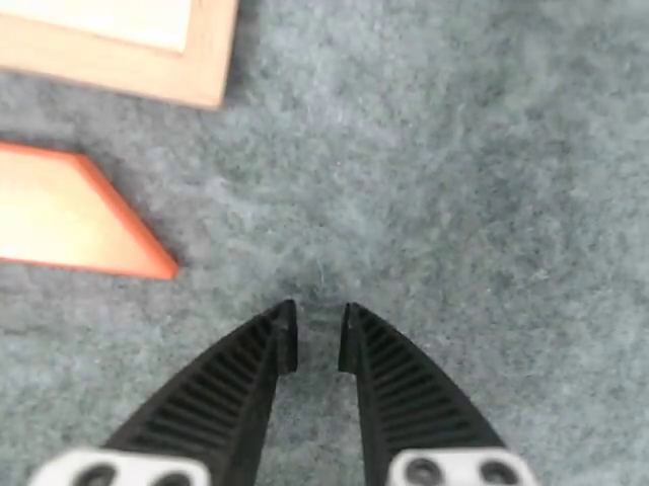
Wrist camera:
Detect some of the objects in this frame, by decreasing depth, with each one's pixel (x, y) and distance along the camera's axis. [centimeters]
- wooden frame: [197, 75]; 10.2 cm
- orange block: [57, 209]; 10.2 cm

